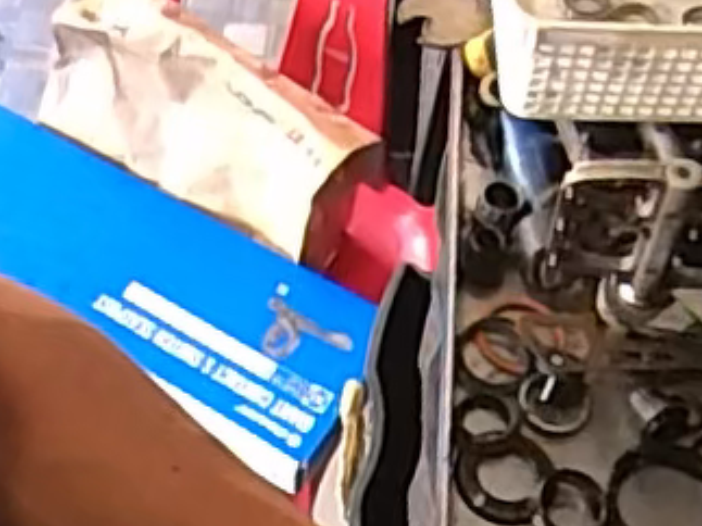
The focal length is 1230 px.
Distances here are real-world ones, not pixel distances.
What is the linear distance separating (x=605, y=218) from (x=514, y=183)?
53 millimetres

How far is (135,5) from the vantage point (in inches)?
43.14

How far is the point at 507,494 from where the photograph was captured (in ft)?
2.02

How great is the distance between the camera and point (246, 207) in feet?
3.67

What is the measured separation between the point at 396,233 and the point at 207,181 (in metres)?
0.20

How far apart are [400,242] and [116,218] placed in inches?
10.82

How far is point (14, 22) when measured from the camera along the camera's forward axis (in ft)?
6.17

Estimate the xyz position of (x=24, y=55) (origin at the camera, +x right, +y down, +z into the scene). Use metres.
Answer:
(-0.506, -0.321, 1.844)

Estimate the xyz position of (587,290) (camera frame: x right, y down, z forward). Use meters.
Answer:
(0.125, 0.014, 0.682)

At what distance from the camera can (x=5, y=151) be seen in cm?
119.6

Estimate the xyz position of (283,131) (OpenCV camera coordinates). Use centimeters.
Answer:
(-6.0, -11.4, 105.3)

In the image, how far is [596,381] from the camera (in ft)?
2.11

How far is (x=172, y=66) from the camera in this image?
3.556 feet

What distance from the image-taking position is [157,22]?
1082mm

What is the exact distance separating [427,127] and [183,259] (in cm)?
37.6

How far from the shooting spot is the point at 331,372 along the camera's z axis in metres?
1.04
